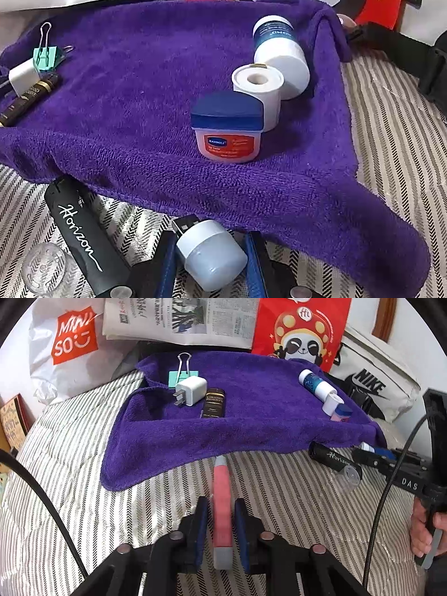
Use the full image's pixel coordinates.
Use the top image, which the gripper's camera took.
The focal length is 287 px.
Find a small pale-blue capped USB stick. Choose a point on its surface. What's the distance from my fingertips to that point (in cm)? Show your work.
Where the fingertips would meet: pixel (213, 246), depth: about 12.9 cm
Small pale-blue capped USB stick: pixel (212, 255), depth: about 10.4 cm
Forward = object depth - fingertip depth = 10.4 - 12.9 = -2.5 cm
Right of the fingertips: about 0.0 cm
Down from the fingertips: about -0.4 cm
Straight-line distance = sqrt(forward^2 + right^2 + down^2) = sqrt((-2.5)^2 + 0.0^2 + (-0.4)^2) = 2.5 cm
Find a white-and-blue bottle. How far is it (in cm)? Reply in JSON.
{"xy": [277, 47], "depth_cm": 16.8}
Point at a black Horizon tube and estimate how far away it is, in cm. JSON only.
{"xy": [85, 236], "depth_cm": 12.1}
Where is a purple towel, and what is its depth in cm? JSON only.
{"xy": [131, 111], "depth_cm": 19.1}
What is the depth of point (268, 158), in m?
0.155
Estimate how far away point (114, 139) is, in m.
0.175
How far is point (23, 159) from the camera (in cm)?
14.4
